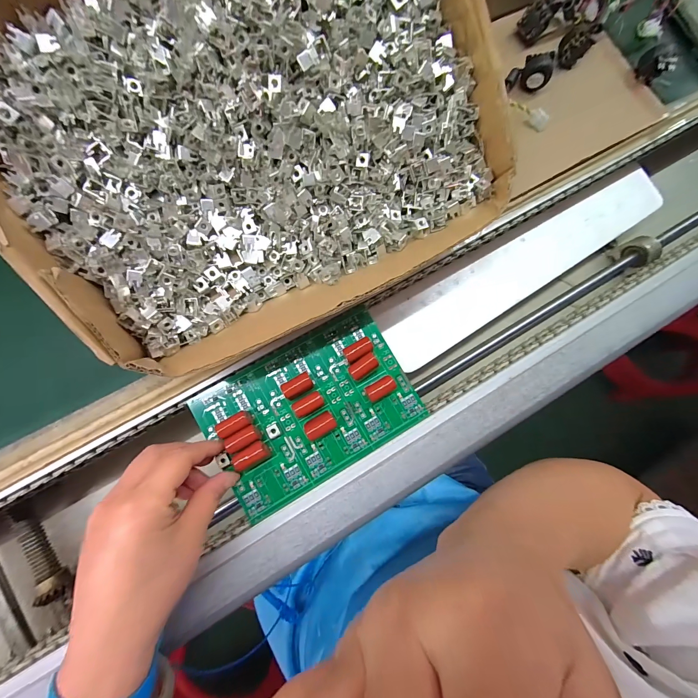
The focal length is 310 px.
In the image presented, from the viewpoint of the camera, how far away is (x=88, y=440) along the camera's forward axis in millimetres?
257

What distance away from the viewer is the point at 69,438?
0.26 meters

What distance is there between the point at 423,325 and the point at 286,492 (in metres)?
0.23

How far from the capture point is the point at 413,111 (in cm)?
24.9

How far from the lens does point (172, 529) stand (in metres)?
0.20

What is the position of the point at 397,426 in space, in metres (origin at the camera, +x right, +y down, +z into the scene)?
(0.045, 0.072, 0.287)

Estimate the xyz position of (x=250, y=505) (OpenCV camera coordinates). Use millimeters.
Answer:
(-86, 136, 268)

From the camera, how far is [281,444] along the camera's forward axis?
0.28m

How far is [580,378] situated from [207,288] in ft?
1.14

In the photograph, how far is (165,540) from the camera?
0.20m

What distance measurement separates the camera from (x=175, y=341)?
0.24m

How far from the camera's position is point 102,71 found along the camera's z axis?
0.687ft

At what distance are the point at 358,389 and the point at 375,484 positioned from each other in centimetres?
8.4

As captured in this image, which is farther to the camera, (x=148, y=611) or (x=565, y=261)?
(x=565, y=261)

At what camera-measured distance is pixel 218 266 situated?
256 mm

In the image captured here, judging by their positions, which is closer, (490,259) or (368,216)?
(368,216)

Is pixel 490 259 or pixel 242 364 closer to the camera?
pixel 242 364

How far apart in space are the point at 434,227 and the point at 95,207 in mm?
262

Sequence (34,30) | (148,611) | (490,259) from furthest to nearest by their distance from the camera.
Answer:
(490,259)
(34,30)
(148,611)

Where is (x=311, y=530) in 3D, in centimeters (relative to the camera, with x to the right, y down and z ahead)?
(-3.2, 15.3, 26.0)

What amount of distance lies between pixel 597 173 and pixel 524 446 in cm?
142.5

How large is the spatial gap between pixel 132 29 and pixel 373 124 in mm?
178

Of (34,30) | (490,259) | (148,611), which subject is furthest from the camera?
(490,259)
